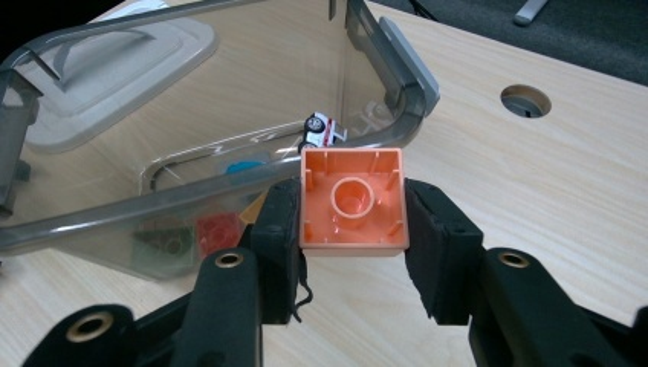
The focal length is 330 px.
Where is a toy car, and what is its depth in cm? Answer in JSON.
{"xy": [324, 132], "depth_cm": 28.0}
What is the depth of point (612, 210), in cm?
27.8
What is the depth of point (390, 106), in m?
0.201
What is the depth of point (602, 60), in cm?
130.3
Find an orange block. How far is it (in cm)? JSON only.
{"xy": [347, 217], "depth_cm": 9.2}
